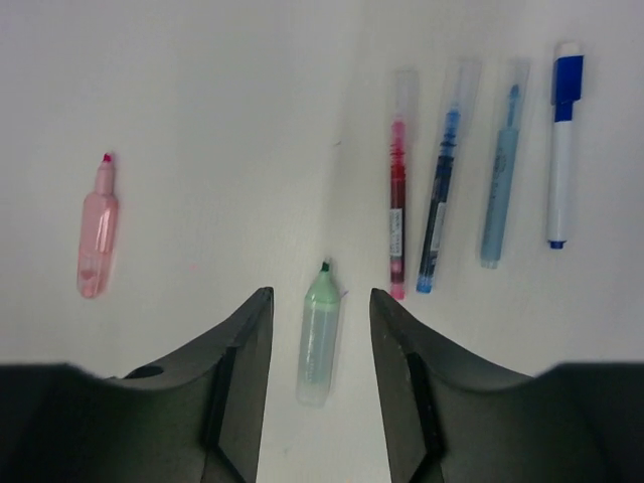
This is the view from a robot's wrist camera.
If the pink pen at pixel (102, 205) is pushed straight away from the red pen at pixel (406, 77), which way does the pink pen at pixel (102, 205) slide in the image, left or right?
left
With respect to the pink pen at pixel (102, 205), does a leftward slide of the gripper in the camera image move it away from it or toward it?
toward it
If the gripper pulled the red pen at pixel (406, 77) sideways toward itself, which way would the red pen at pixel (406, 77) slide, right or left, from the camera's view?
left
